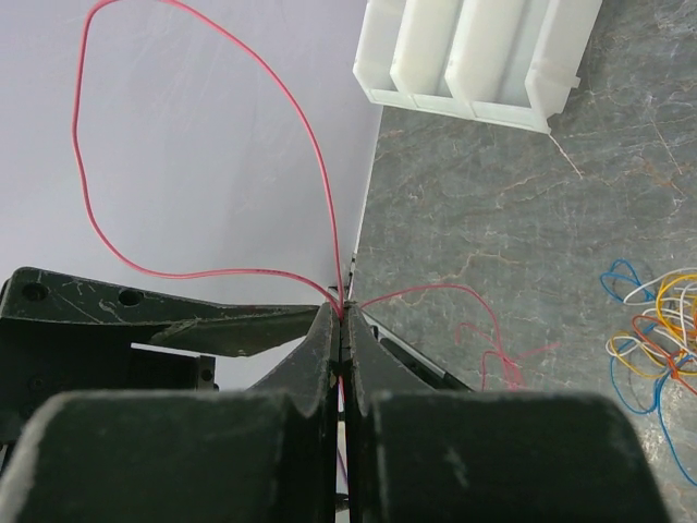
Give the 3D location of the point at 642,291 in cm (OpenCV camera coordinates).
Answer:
(27.7, 2.7, 39.5)

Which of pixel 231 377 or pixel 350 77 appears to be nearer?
pixel 350 77

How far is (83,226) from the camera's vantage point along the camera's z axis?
653 millimetres

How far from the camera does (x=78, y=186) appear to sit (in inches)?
24.99

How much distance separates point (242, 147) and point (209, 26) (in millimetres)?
188

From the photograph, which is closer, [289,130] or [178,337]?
[178,337]

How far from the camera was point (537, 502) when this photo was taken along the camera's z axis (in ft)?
0.10

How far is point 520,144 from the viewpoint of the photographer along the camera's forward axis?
1.686ft

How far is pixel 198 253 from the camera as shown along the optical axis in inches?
29.60

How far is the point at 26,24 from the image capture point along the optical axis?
553 mm

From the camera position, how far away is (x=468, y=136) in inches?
23.01

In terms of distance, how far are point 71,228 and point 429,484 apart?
2.472 ft

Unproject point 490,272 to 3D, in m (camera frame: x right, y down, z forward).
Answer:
(0.185, 0.014, 0.546)

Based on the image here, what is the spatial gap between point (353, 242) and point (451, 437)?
859 mm

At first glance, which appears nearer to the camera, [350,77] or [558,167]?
[558,167]

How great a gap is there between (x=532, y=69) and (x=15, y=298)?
0.45 metres

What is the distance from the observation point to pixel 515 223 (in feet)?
1.69
